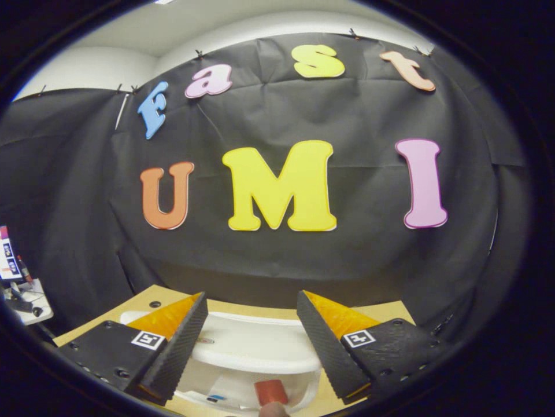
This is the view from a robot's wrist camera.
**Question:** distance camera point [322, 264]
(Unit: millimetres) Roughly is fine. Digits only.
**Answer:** 529

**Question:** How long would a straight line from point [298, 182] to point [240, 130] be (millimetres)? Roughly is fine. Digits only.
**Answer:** 277

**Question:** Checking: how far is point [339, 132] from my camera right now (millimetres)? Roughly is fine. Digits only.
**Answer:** 490

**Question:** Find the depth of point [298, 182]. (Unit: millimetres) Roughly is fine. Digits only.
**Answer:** 531

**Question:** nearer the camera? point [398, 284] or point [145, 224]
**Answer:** point [398, 284]

